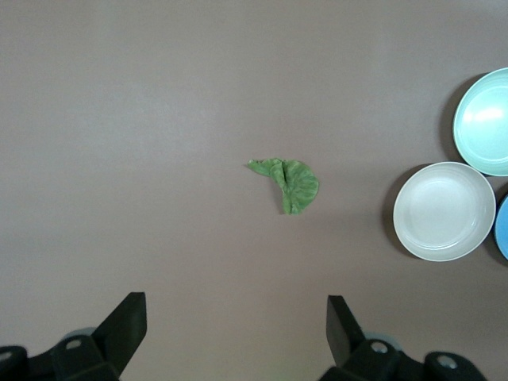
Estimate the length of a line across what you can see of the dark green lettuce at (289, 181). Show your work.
Real size ≈ 11.6 cm
Edge pixels: (271, 159), (308, 204)
Size in pixels = sqrt((308 - 271)^2 + (204 - 159)^2) = 58 px
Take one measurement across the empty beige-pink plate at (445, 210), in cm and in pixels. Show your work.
Real size ≈ 19.7 cm
Edge pixels: (444, 162), (444, 261)
Size in pixels = 261 - 162 = 99 px
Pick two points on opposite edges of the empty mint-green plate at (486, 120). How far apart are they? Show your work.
Real size ≈ 17.0 cm
Edge pixels: (480, 78), (480, 171)
Size in pixels = 171 - 78 = 93 px
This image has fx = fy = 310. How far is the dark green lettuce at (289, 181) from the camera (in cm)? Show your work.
Depth = focal length * real size / size in pixels = 310 * 11.6 / 58 = 62.0 cm
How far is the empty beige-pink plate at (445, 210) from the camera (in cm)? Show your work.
Depth = focal length * real size / size in pixels = 310 * 19.7 / 99 = 61.7 cm
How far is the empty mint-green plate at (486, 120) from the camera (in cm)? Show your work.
Depth = focal length * real size / size in pixels = 310 * 17.0 / 93 = 56.7 cm
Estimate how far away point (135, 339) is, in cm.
13.9
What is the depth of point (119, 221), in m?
0.629
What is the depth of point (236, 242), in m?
0.633
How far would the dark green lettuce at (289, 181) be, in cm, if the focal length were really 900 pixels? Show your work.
Depth = focal length * real size / size in pixels = 900 * 11.6 / 58 = 180.0 cm
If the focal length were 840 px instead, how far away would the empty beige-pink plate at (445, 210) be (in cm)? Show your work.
Depth = focal length * real size / size in pixels = 840 * 19.7 / 99 = 167.2 cm
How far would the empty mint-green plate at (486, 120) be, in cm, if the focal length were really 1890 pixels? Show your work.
Depth = focal length * real size / size in pixels = 1890 * 17.0 / 93 = 345.5 cm
